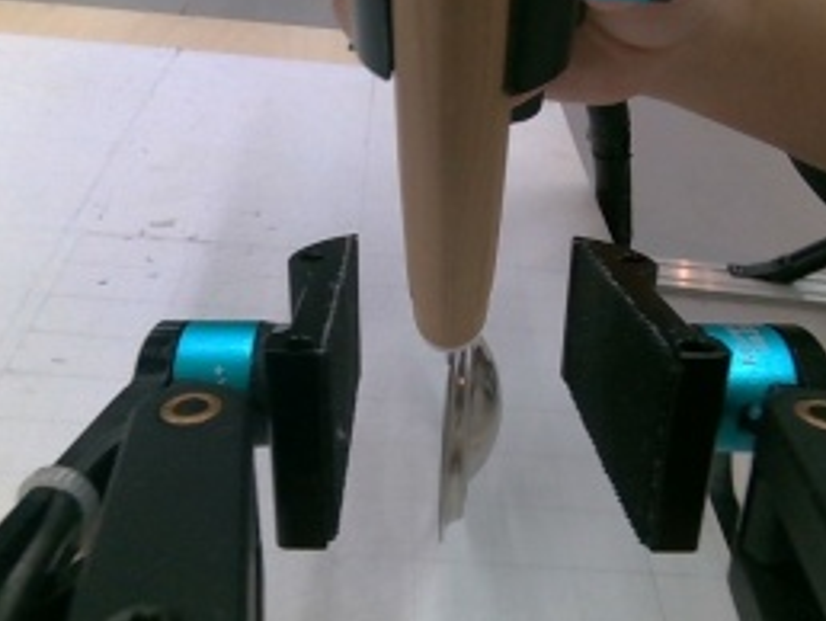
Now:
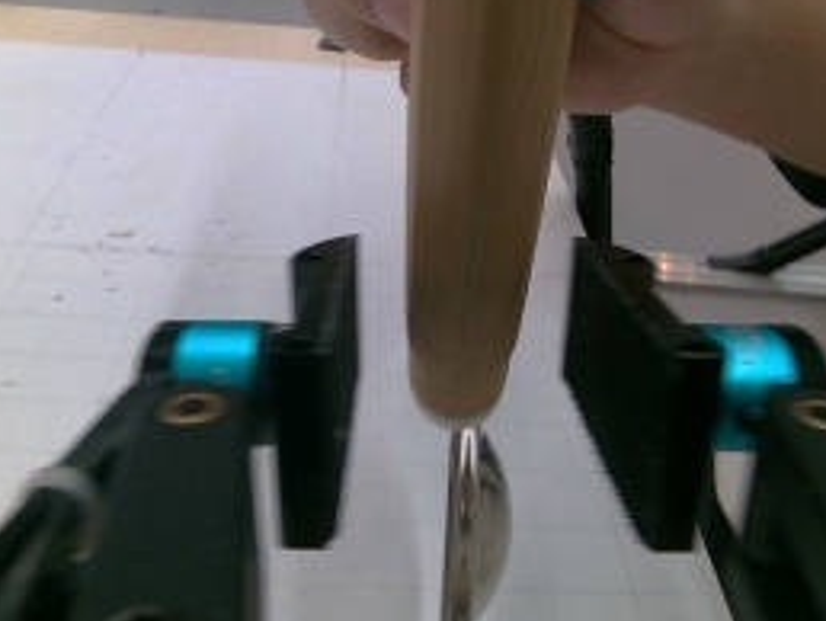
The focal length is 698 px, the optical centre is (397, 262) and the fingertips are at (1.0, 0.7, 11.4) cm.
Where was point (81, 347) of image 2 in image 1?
[126, 328]
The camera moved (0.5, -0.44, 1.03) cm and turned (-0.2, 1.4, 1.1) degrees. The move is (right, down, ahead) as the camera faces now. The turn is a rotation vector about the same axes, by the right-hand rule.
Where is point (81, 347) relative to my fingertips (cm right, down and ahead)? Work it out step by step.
Same point in image 1: (126, 328)
Lens distortion: small
With the camera's turn undone = (126, 328) rotated by (0.2, -1.4, -1.1) degrees = (108, 332)
Parallax in x = 108 - 81 = 27 px
Pixels from centre = 108 - 397 = -289 px
Depth = (focal length × move right - pixels from centre × move ahead) / parallax = (698 × 0.5 - (-289) × 1.03) / 27 = (349 - (-297.67)) / 27 = 646.67 / 27 = 24.0 cm
Right of the camera = (x - centre x) × depth / focal length = (81 - 397) × 24.0 / 698 = -10.9 cm
Down from the camera = (y - centre y) × depth / focal length = (347 - 262) × 24.0 / 698 = 2.9 cm
From the fingertips = (right, down, depth) - fingertips = (-10.9, 2.9, 24.0) - (1.0, 0.7, 11.4) = (-11.9, 2.2, 12.6) cm
If I closed now, would that point be between the fingertips? no
